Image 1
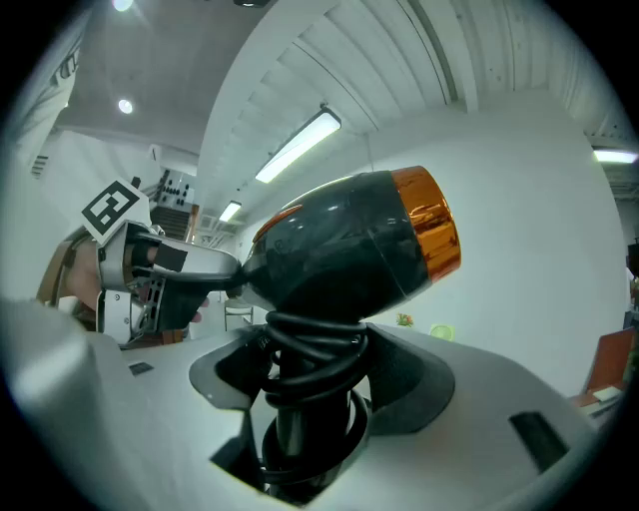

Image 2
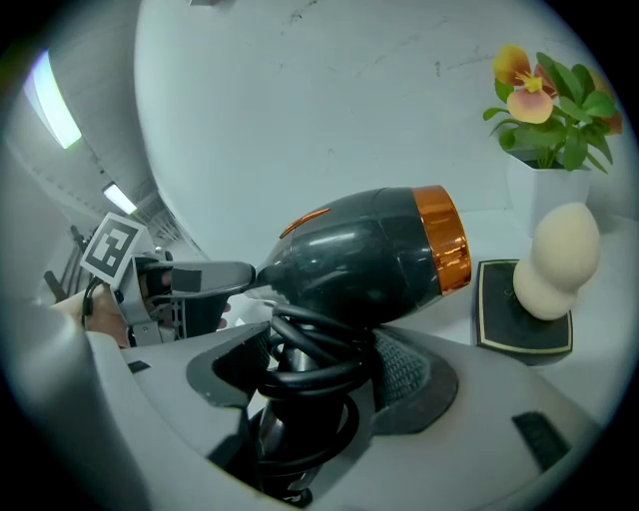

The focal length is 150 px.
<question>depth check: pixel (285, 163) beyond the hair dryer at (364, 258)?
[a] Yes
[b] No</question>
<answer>[a] Yes</answer>
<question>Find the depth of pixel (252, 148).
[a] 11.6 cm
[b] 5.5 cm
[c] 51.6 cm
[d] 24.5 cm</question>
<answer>[d] 24.5 cm</answer>
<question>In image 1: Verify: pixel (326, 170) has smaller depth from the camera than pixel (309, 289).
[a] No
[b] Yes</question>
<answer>[a] No</answer>
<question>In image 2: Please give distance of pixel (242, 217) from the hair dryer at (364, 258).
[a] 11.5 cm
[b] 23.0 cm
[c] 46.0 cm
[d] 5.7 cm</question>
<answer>[c] 46.0 cm</answer>
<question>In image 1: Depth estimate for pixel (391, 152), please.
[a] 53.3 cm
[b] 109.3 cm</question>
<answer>[b] 109.3 cm</answer>
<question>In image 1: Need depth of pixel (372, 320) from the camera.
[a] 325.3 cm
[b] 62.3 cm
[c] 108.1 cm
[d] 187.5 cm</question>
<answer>[c] 108.1 cm</answer>
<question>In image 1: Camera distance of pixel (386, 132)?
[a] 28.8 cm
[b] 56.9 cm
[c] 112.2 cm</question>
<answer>[c] 112.2 cm</answer>
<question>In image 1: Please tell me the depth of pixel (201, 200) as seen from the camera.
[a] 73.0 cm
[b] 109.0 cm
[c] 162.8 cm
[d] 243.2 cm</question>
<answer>[d] 243.2 cm</answer>
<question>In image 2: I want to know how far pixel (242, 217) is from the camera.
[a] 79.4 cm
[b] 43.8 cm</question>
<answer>[b] 43.8 cm</answer>
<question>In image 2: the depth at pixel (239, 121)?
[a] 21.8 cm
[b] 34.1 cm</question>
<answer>[a] 21.8 cm</answer>
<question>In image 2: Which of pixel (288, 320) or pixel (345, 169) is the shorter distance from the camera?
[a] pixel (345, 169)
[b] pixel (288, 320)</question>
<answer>[b] pixel (288, 320)</answer>
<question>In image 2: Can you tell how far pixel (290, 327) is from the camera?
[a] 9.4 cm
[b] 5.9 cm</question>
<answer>[a] 9.4 cm</answer>
